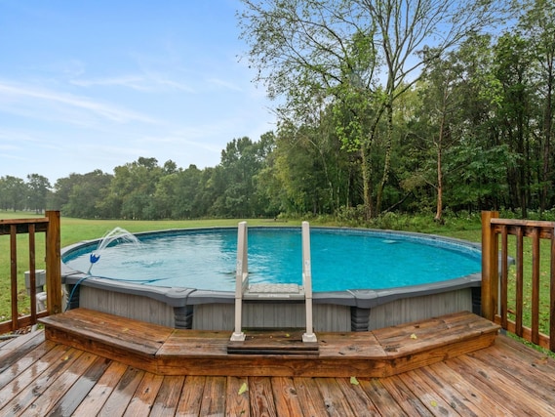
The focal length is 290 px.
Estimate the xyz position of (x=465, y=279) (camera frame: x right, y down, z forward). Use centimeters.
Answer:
(170, 64, 262)

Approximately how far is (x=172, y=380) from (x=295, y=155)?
13954 millimetres

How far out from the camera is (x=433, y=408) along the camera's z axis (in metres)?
1.56

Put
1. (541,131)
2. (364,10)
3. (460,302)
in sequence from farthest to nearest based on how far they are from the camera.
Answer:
(541,131) → (364,10) → (460,302)

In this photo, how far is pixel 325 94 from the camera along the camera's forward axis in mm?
11061

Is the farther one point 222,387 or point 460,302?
point 460,302

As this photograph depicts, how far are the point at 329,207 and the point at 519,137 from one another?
28.3 ft

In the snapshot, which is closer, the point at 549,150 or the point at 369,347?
the point at 369,347

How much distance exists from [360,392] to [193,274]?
3.56 meters

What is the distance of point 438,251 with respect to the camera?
20.2 feet

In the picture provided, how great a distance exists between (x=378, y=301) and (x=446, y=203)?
12.7 m

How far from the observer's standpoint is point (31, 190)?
102ft

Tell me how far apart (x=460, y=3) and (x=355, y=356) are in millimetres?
12208

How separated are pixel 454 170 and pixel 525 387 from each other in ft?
35.4

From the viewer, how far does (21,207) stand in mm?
29811

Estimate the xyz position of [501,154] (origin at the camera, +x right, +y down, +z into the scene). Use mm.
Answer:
(7702, -1846, 9959)

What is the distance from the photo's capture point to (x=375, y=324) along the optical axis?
2.27m

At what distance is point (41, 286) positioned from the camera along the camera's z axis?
9.01ft

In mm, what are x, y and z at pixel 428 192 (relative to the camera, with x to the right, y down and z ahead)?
(7522, -781, 14378)

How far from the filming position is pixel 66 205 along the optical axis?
3620cm

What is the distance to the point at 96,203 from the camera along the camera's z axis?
34.9m

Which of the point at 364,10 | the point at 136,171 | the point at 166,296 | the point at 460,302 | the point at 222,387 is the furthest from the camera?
the point at 136,171
